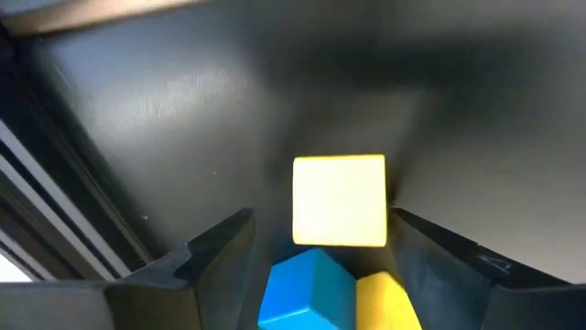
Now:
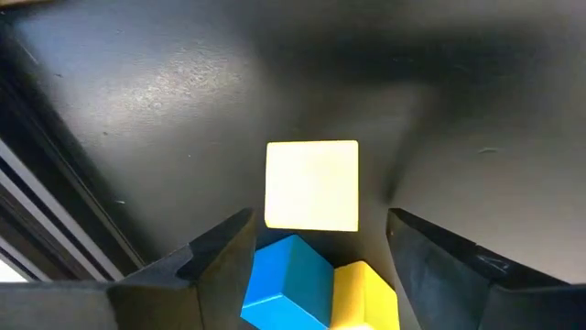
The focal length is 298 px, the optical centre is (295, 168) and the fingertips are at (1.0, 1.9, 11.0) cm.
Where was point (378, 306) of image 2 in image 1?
[401, 317]
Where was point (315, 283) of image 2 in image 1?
[339, 296]
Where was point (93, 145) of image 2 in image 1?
[115, 157]
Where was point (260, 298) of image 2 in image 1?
[286, 312]
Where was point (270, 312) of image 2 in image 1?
[297, 325]
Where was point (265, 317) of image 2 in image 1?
out of view
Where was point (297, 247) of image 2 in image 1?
[319, 261]
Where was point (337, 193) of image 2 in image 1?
[364, 208]
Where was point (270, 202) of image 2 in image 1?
[297, 218]
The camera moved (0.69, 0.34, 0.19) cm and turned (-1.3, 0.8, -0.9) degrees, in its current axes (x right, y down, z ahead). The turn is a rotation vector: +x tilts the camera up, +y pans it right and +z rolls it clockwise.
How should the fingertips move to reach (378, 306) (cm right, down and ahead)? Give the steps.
Match in image 1: (401, 317)
Lens distortion: small
Without the rotation = (401, 317) rotated by (1.3, -0.8, 0.9) degrees = (393, 310)
Shift in x = 393 - 378 = 15 px
Pixels from centre = 393 - 295 = 98 px
Depth = (focal length × move right - pixels from centre × move ahead) / shift = (298 × 0.69 - 98 × 0.19) / 15 = (205.62 - 18.62) / 15 = 187 / 15 = 12.5 cm
Right of the camera = (x - centre x) × depth / focal length = (378 - 295) × 12.5 / 298 = 3.5 cm
Down from the camera = (y - centre y) × depth / focal length = (306 - 168) × 12.5 / 298 = 5.8 cm
From the fingertips = (right, down, depth) - fingertips = (3.5, 5.8, 12.5) - (1.0, 1.9, 11.0) = (2.5, 3.9, 1.5) cm
Between the fingers? no
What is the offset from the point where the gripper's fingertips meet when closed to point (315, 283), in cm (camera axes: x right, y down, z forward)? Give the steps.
Match in image 1: (339, 296)
Lens distortion: small
Without the rotation = (339, 296) rotated by (1.3, -0.8, 0.9) degrees = (332, 288)
Shift in x = 332 - 315 = 17 px
Pixels from centre = 332 - 295 = 37 px
Depth = (focal length × move right - pixels from centre × move ahead) / shift = (298 × 0.69 - 37 × 0.19) / 17 = (205.62 - 7.03) / 17 = 198.59 / 17 = 11.7 cm
Right of the camera = (x - centre x) × depth / focal length = (315 - 295) × 11.7 / 298 = 0.8 cm
Down from the camera = (y - centre y) × depth / focal length = (283 - 168) × 11.7 / 298 = 4.5 cm
From the fingertips = (right, down, depth) - fingertips = (0.8, 4.5, 11.7) - (1.0, 1.9, 11.0) = (-0.2, 2.6, 0.7) cm
Between the fingers? no
